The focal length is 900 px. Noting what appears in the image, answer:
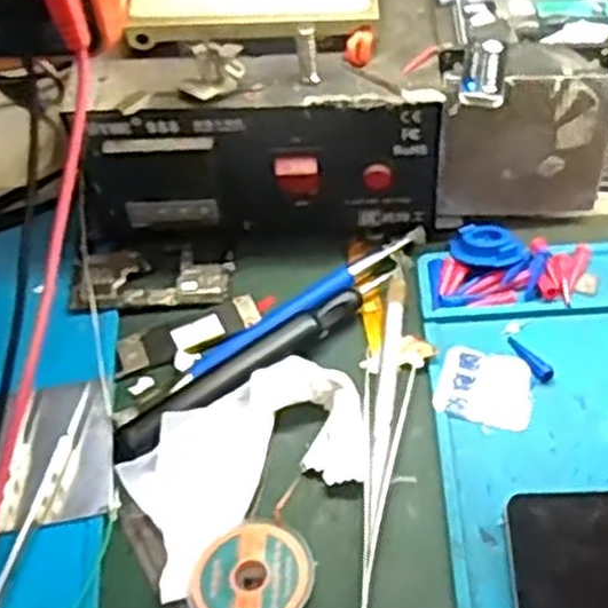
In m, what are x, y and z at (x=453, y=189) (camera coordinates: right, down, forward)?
(0.073, -0.055, 0.430)

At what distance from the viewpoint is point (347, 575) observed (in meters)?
0.337

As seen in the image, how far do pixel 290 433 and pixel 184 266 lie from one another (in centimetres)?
10.7

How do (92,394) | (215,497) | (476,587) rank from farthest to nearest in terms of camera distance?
(92,394) > (215,497) > (476,587)

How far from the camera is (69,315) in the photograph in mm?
425

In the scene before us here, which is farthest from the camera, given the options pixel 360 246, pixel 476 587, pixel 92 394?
pixel 360 246

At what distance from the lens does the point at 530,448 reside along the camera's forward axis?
36.1cm

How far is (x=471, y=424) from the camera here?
369 millimetres

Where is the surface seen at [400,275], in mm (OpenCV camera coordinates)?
(45, -13, 420)

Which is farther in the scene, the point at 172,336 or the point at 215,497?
the point at 172,336

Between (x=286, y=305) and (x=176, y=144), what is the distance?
86 millimetres

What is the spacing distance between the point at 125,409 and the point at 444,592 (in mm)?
150

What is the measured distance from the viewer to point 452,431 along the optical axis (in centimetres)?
36.8

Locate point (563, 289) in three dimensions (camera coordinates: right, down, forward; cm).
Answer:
(12.0, -0.7, 40.6)

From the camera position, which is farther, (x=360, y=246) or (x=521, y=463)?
(x=360, y=246)

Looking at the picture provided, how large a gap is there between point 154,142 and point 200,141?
21 mm

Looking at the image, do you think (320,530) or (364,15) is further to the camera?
(364,15)

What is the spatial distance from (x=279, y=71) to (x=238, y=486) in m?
0.177

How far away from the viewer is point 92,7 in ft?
1.041

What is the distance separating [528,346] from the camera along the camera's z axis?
39.2cm

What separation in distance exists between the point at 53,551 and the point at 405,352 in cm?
16.3

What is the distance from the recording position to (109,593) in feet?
1.117

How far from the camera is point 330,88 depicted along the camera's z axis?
389 mm
